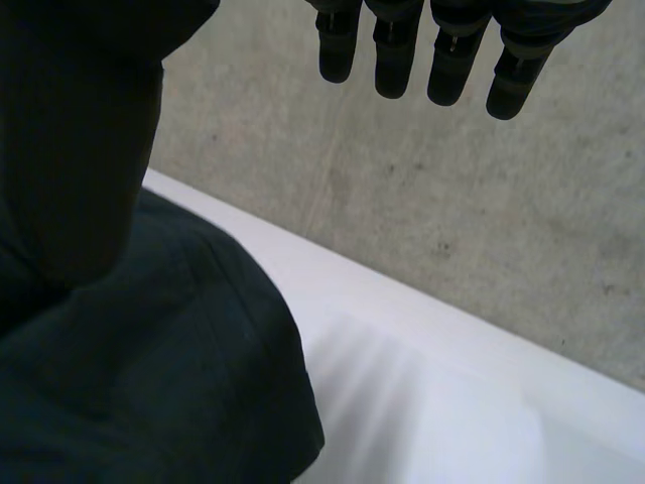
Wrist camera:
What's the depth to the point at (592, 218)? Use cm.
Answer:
48.7 centimetres
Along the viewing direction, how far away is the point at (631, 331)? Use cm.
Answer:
49.3 centimetres
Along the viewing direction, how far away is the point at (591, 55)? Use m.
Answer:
0.458 metres
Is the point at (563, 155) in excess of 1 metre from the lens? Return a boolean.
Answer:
False
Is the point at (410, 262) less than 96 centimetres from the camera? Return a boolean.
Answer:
True
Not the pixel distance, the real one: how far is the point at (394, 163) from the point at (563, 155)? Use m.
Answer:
0.212 metres
